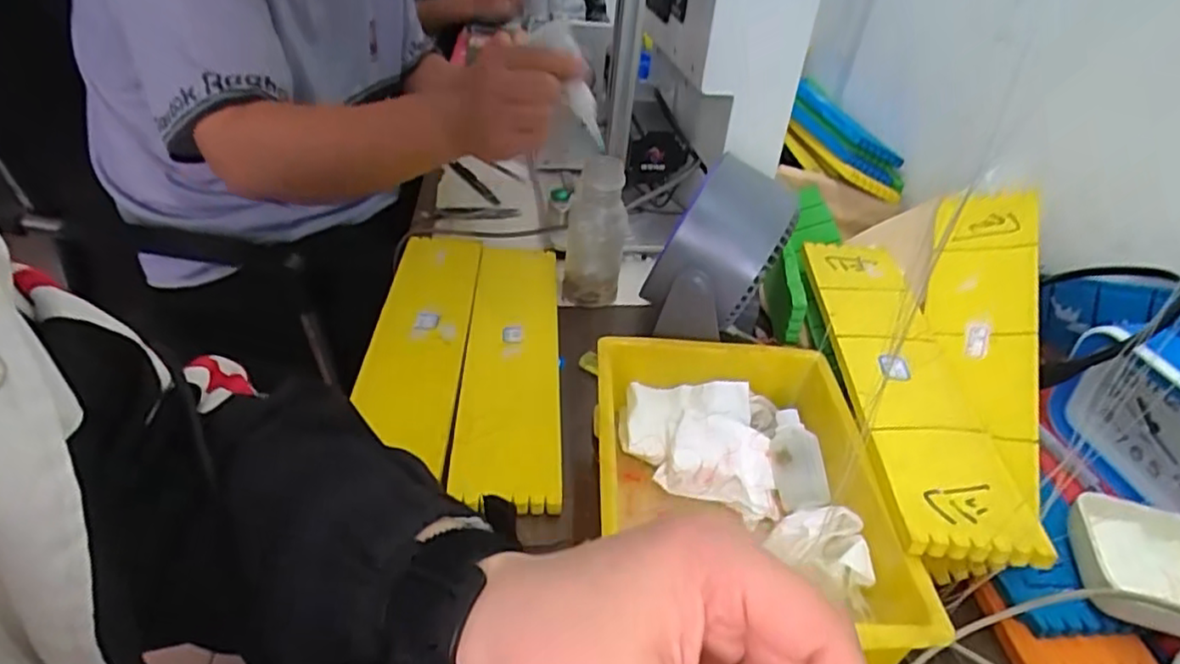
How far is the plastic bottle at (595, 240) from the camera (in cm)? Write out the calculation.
Opposite edges: (605, 154), (590, 307)
True size ≈ 15.5 cm
Size in pixels = √((605 − 590)² + (307 − 154)²) = 154 px
Focal length ≈ 670 px
Depth = focal length × true size ÷ size in pixels = 670 × 15.5 ÷ 154 = 67.4 cm
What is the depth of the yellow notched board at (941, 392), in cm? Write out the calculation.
Opposite edges: (880, 248), (986, 571)
True size ≈ 26.1 cm
Size in pixels = √((986 − 880)² + (571 − 248)²) = 340 px
Depth = focal length × true size ÷ size in pixels = 670 × 26.1 ÷ 340 = 51.4 cm
